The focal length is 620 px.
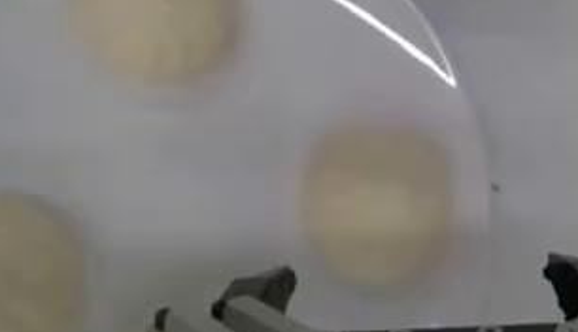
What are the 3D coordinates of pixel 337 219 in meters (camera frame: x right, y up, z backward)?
(0.027, -0.029, -0.337)

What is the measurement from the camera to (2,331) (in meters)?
0.293

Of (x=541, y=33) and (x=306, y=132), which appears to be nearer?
(x=306, y=132)

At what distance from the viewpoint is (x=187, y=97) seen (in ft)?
1.082

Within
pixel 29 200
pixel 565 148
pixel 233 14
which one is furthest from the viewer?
pixel 565 148

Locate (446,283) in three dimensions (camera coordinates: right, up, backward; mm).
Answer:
(89, -66, -344)

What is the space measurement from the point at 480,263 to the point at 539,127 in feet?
0.337

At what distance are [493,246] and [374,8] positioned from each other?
6.21 inches

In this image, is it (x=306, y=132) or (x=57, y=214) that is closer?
(x=57, y=214)

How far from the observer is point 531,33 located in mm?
399

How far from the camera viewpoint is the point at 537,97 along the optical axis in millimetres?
390

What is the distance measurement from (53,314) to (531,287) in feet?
0.844

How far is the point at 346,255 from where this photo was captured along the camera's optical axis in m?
0.335

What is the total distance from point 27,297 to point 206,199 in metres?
0.088

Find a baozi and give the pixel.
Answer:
(378,202)

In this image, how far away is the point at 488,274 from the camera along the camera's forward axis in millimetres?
351

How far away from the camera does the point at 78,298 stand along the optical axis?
0.303 metres

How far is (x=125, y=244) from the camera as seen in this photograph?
0.312m
